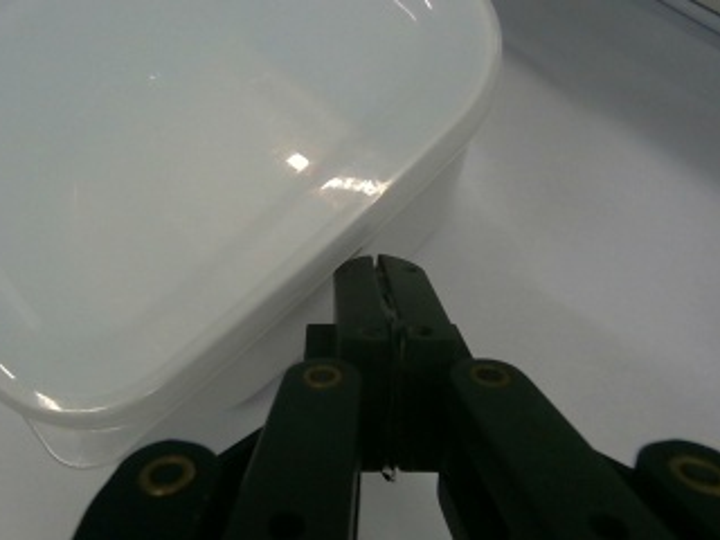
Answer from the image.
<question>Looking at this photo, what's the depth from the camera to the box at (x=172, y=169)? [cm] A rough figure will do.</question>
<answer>16 cm.</answer>
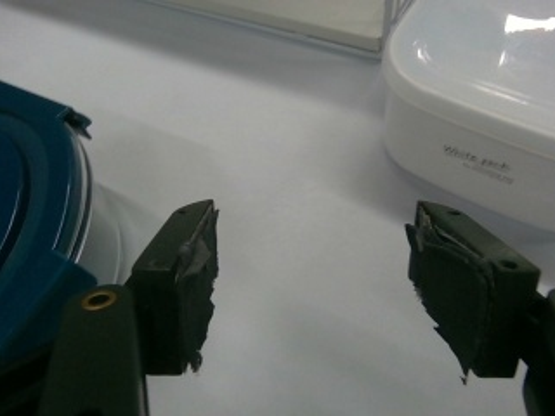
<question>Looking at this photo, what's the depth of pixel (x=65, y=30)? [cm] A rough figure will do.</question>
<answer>31 cm.</answer>
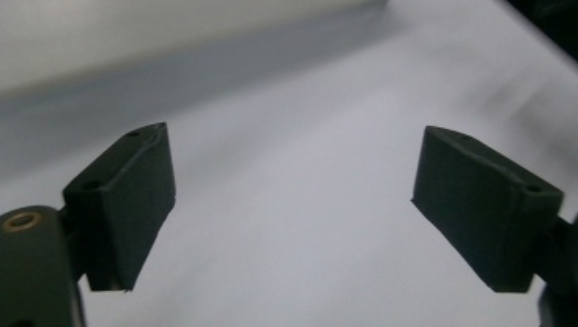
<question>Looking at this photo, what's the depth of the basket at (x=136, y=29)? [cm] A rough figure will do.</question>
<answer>22 cm.</answer>
